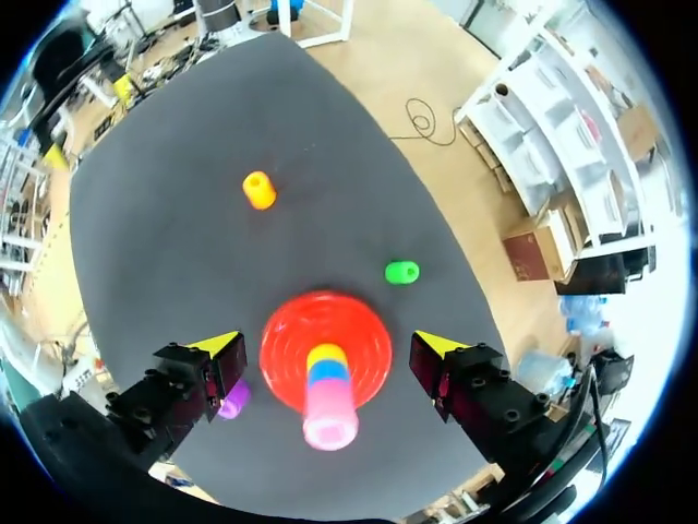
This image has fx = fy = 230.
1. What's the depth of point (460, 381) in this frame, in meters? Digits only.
0.062
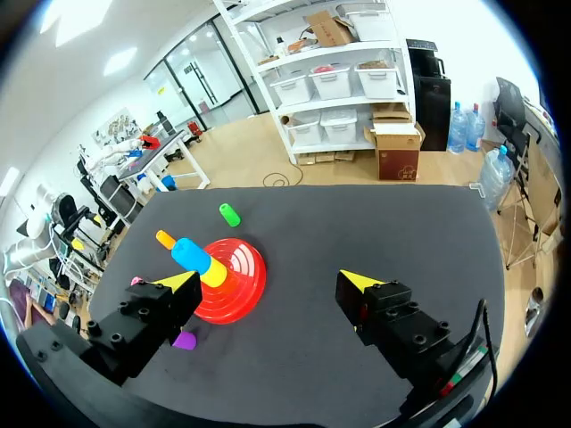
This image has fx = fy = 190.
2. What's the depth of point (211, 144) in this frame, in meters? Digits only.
3.318
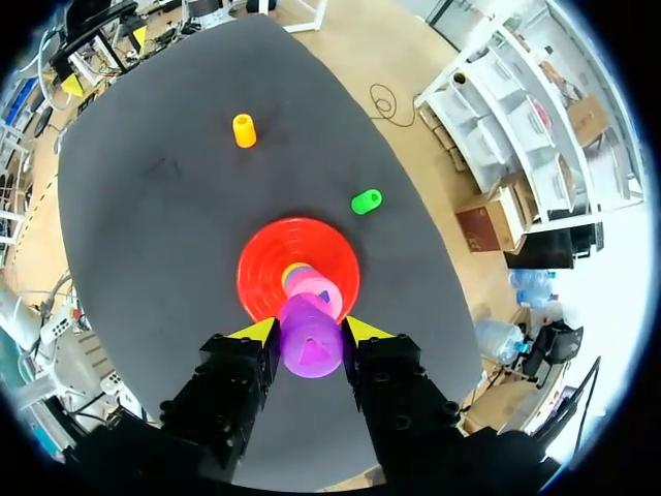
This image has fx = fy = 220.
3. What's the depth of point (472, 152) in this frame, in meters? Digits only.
1.118
